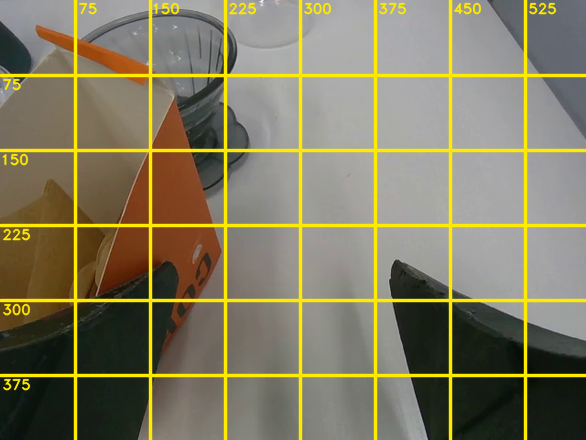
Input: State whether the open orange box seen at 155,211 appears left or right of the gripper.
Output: left
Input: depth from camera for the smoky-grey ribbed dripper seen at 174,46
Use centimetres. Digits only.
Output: 24.4
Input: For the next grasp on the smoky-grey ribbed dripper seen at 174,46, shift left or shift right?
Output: left
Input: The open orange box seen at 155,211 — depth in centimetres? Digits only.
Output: 12.7
